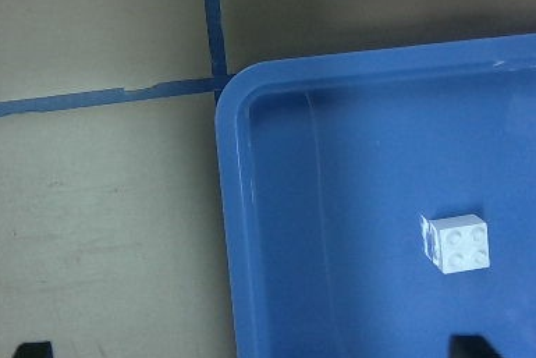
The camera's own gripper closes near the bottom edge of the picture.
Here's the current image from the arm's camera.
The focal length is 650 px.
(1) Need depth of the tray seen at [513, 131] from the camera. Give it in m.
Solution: 0.439 meters
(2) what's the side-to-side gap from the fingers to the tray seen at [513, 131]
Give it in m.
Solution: 0.201 meters right
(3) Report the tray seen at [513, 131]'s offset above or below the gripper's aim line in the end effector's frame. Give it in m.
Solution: 0.018 meters up
